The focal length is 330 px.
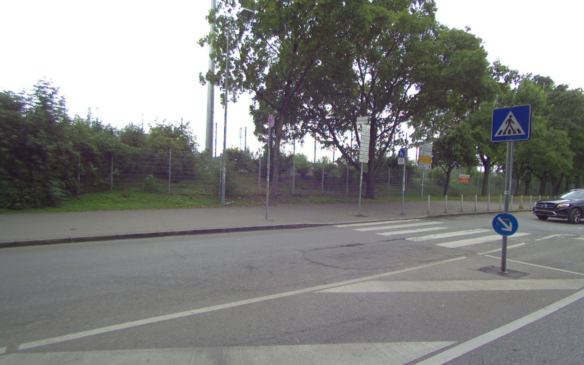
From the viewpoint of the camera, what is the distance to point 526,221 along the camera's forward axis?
14.2 meters

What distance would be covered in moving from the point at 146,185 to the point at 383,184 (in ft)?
65.0

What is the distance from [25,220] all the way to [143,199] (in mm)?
5198

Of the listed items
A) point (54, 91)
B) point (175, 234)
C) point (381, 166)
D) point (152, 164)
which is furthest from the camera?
point (381, 166)

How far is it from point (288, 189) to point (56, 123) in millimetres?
12111

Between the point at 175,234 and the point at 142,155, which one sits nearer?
the point at 175,234

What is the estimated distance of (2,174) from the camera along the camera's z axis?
1142 cm

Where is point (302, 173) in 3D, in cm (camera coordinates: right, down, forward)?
(83, -63, 2462)

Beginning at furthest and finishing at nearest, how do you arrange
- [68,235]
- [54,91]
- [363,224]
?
[54,91]
[363,224]
[68,235]

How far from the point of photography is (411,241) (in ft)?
29.0

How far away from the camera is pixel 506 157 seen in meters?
40.8

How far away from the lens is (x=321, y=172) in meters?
21.8

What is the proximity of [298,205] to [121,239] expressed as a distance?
31.9ft

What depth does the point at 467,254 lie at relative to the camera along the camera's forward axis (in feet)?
23.1

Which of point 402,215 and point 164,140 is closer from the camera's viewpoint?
point 402,215

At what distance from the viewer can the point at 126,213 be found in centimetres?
1134

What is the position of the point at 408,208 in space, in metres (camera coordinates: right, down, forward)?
(6.17, 1.33, 17.39)

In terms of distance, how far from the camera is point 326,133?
87.6 feet

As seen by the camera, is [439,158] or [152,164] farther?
[439,158]

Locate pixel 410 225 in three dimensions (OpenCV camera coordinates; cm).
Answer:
(430, 150, 1196)

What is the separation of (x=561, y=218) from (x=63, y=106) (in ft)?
75.9

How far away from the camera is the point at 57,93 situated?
12827 mm

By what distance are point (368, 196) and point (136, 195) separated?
14.8m
